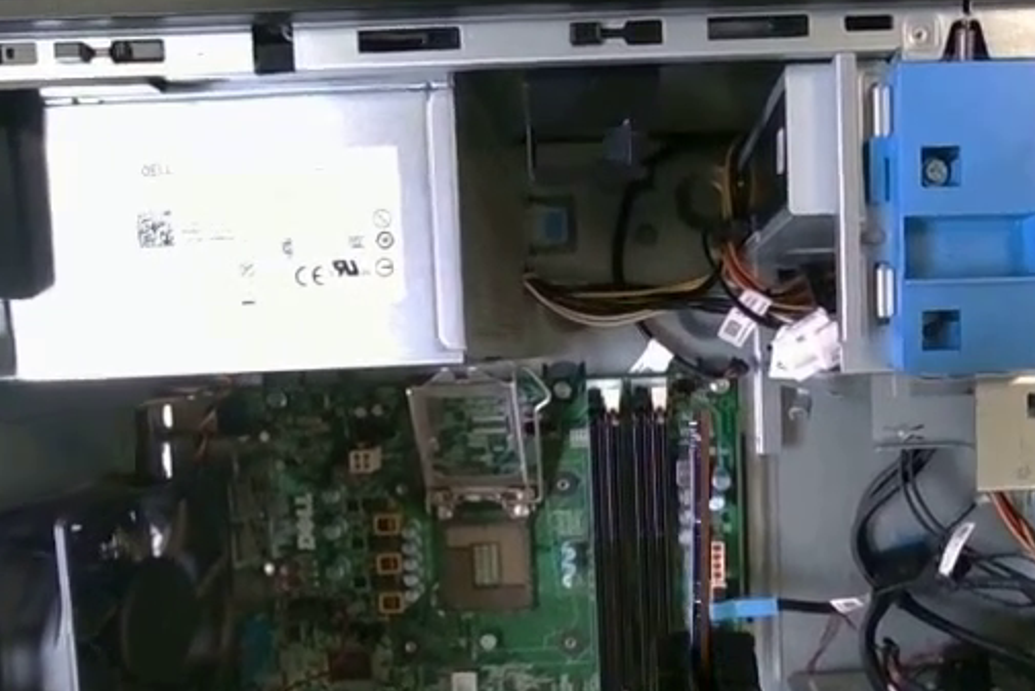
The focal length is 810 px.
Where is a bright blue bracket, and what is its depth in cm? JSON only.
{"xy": [964, 220], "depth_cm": 21.9}
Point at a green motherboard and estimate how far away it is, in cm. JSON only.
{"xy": [371, 507], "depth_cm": 37.7}
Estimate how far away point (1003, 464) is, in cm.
22.7
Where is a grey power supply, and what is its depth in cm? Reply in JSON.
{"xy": [228, 220], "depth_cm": 22.6}
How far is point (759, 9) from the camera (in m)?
0.212
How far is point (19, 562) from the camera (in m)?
0.239
